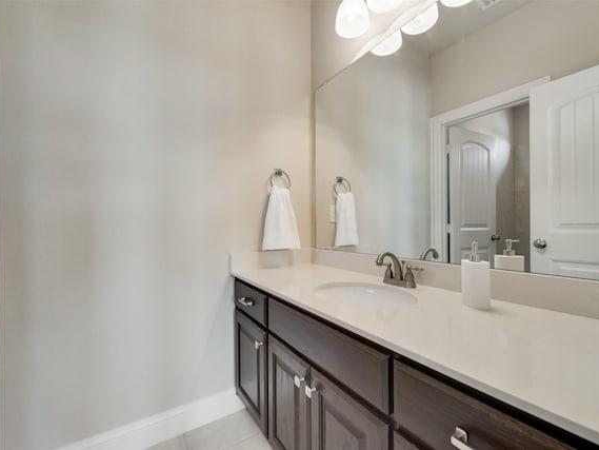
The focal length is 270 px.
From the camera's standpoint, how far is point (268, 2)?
1658 millimetres

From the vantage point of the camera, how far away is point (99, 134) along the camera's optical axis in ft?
4.02

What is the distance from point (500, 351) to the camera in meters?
0.53

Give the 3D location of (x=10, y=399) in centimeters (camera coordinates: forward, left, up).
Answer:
(109, 110, -67)

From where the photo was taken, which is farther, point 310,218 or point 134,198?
point 310,218

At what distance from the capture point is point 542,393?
0.40 metres

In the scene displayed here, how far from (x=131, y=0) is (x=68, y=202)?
97 cm

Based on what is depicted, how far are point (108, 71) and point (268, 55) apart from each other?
0.86 metres

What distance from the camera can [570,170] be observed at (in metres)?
0.78

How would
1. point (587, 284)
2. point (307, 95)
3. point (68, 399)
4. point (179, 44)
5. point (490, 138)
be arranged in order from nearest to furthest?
point (587, 284) < point (490, 138) < point (68, 399) < point (179, 44) < point (307, 95)

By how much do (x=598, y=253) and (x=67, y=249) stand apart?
186 cm

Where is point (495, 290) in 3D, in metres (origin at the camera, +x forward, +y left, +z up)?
(0.91, -0.67, -0.22)

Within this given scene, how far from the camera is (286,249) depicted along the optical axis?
5.47ft

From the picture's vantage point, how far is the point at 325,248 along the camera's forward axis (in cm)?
176

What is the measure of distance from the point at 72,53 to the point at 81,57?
1.2 inches

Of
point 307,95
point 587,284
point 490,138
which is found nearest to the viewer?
point 587,284

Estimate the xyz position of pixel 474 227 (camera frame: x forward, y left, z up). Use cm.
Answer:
(104, -68, -1)

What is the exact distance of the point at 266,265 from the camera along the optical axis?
5.40 ft

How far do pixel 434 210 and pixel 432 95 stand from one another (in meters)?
0.50

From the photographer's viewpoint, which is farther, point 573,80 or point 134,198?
point 134,198

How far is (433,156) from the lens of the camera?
1186 millimetres

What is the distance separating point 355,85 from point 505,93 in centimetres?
85
